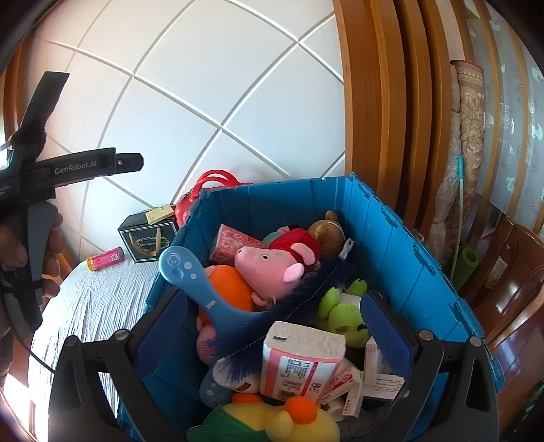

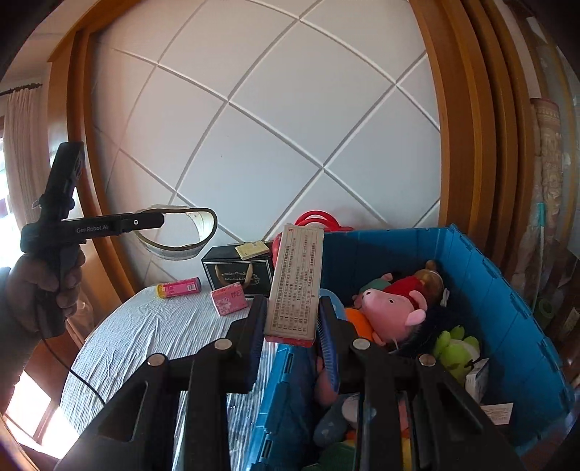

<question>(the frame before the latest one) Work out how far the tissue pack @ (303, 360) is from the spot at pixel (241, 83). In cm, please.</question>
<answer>Close to 76 centimeters.</answer>
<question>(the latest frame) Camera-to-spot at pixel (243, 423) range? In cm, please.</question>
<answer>The depth is 40 centimeters.</answer>
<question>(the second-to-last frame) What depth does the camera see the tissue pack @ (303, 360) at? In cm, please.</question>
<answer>Estimated at 19 centimeters.</answer>
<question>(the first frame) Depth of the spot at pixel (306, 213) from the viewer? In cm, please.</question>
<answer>Maybe 57 centimeters.</answer>
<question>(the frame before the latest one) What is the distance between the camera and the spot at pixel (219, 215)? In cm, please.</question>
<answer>It's 56 centimeters away.</answer>
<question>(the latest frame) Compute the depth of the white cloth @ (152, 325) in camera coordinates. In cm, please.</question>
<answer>Roughly 75 centimeters.</answer>
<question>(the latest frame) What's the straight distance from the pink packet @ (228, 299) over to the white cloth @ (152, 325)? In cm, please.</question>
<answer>Estimated: 37 centimeters.</answer>
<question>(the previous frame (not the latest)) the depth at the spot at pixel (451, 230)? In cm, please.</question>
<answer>The depth is 85 centimeters.</answer>
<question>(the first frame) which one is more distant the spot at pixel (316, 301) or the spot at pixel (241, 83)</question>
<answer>I'd go with the spot at pixel (241, 83).</answer>
